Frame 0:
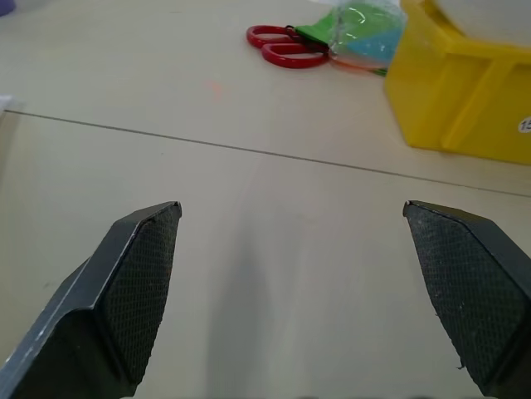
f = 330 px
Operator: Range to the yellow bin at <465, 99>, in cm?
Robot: 22.4 centimeters
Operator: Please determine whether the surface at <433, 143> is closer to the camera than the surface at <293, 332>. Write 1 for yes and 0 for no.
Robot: 0
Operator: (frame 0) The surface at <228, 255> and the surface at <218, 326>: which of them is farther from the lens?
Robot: The surface at <228, 255>
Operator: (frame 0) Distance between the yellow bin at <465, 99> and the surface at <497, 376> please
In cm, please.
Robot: 21.4 centimeters
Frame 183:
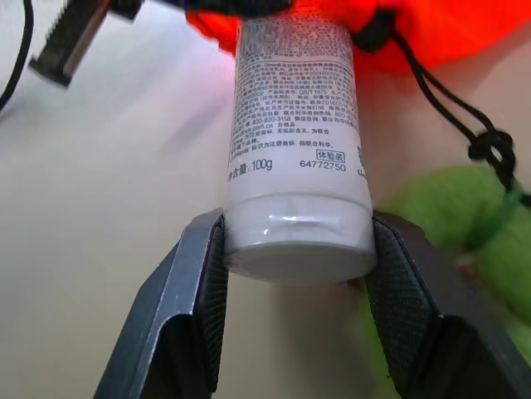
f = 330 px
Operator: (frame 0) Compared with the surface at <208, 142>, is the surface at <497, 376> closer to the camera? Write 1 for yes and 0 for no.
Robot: 1
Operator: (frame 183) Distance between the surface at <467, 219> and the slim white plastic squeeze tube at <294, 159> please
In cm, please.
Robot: 5.0 centimeters
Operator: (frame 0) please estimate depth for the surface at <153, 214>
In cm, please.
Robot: 8.0 centimeters
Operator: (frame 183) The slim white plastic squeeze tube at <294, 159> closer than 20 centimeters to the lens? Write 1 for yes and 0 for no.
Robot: 1
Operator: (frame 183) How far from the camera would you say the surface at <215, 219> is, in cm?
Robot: 8.8 centimeters
